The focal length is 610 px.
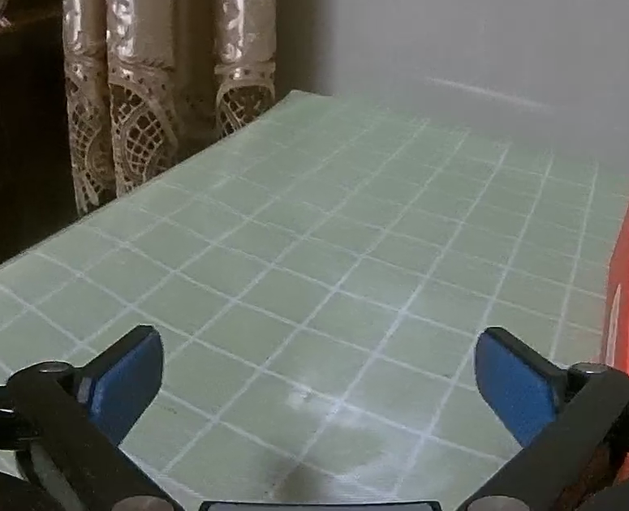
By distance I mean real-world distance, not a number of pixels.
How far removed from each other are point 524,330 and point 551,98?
0.302 metres

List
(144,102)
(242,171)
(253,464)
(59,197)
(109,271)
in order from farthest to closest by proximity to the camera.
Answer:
(59,197), (144,102), (242,171), (109,271), (253,464)

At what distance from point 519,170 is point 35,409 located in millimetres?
401

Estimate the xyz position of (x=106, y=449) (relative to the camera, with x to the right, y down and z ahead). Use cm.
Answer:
(-2.8, 2.7, 7.6)

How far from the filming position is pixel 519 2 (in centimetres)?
46.8

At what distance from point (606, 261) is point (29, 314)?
1.025ft

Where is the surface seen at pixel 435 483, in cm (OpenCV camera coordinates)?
(4.2, 8.2, 20.1)

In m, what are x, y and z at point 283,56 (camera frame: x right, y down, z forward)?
(-0.033, -0.210, 0.611)

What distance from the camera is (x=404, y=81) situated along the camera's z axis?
1.832 feet

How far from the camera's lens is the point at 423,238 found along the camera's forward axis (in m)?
0.340

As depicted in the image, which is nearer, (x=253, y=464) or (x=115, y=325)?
(x=253, y=464)

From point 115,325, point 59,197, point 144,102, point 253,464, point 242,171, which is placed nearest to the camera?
point 253,464

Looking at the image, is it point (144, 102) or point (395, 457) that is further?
point (144, 102)

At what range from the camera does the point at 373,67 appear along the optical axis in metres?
0.568

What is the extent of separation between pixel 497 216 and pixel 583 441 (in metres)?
0.304

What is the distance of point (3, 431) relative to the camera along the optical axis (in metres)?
0.087

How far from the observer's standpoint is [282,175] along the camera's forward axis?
400mm

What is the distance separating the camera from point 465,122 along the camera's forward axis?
54.6cm

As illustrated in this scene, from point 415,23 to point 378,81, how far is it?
0.234 feet

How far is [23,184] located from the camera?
61.8 cm

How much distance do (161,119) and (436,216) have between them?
292 mm

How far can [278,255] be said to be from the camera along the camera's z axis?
31.7 centimetres

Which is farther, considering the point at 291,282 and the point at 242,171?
the point at 242,171
